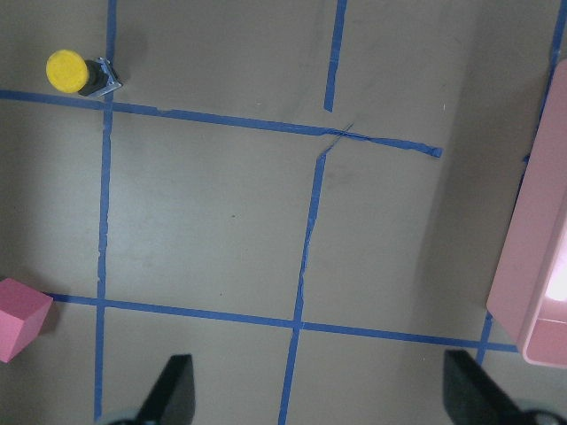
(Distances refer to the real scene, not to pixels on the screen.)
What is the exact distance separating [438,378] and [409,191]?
247mm

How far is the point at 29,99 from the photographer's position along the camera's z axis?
46.2 centimetres

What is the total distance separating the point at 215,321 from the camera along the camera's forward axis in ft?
1.68

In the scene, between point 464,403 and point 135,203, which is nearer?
point 464,403

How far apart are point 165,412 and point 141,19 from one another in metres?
0.44

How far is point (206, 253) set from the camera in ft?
1.63

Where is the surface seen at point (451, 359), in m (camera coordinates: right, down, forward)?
(0.056, 0.049, 0.138)

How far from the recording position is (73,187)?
48.3 centimetres

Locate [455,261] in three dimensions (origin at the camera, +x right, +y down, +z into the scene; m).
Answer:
(0.205, 0.059, 0.496)

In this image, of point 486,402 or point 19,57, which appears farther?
point 19,57

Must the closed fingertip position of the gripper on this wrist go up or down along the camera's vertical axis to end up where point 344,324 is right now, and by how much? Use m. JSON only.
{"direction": "down", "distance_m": 0.082}

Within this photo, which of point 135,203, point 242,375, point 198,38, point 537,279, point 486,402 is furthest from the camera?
point 242,375

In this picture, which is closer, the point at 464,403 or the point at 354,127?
the point at 464,403

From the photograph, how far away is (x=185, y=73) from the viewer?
454 mm

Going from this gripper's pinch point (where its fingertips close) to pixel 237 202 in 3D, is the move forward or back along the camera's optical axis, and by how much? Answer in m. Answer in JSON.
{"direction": "forward", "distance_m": 0.322}

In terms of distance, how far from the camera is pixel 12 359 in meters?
0.53

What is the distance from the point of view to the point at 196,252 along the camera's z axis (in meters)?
0.50

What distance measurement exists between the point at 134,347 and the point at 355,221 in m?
0.32

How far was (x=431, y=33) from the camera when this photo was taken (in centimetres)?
44.4

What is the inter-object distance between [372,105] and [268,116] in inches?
4.58

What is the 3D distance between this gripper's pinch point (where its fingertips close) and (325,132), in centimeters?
34.1

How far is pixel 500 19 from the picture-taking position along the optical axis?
441mm

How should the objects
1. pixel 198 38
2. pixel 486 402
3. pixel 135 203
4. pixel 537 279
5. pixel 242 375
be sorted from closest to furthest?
pixel 486 402, pixel 537 279, pixel 198 38, pixel 135 203, pixel 242 375

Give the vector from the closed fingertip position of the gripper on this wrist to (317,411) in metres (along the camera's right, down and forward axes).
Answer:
(0.030, 0.201, 0.376)

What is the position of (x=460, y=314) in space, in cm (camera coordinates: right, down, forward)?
(21.6, 12.7, 51.0)

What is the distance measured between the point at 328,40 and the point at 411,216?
0.22 m

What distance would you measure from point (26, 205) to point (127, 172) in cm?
13.2
